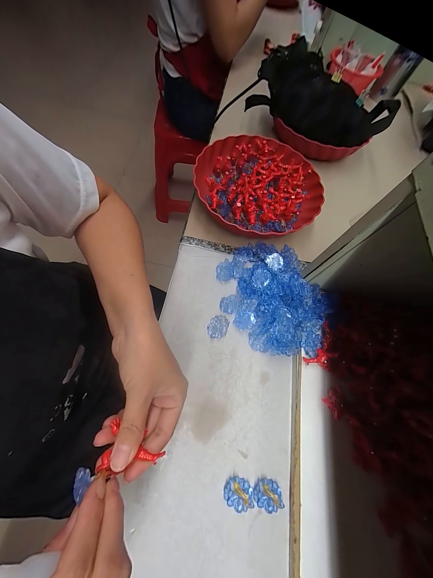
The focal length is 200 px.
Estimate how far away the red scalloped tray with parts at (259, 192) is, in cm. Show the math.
Opposite edges: (193, 184), (322, 185)
Real size ≈ 25.3 cm
Apparent size = √((322 - 193)² + (185 - 184)²) = 129 px
Distance = focal length × real size / apparent size = 200 × 25.3 / 129 = 39.2 cm
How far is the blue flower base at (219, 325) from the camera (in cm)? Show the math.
Opposite edges: (217, 315), (217, 339)
Real size ≈ 3.8 cm
Apparent size = 339 - 315 = 24 px
Distance = focal length × real size / apparent size = 200 × 3.8 / 24 = 31.7 cm
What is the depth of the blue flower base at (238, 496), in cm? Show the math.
Opposite edges: (238, 475), (238, 513)
Real size ≈ 4.5 cm
Apparent size = 513 - 475 = 38 px
Distance = focal length × real size / apparent size = 200 × 4.5 / 38 = 23.7 cm
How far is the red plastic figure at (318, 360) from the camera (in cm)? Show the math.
Opposite edges: (303, 360), (337, 355)
Real size ≈ 5.0 cm
Apparent size = √((337 - 303)² + (360 - 355)²) = 34 px
Distance = focal length × real size / apparent size = 200 × 5.0 / 34 = 29.4 cm
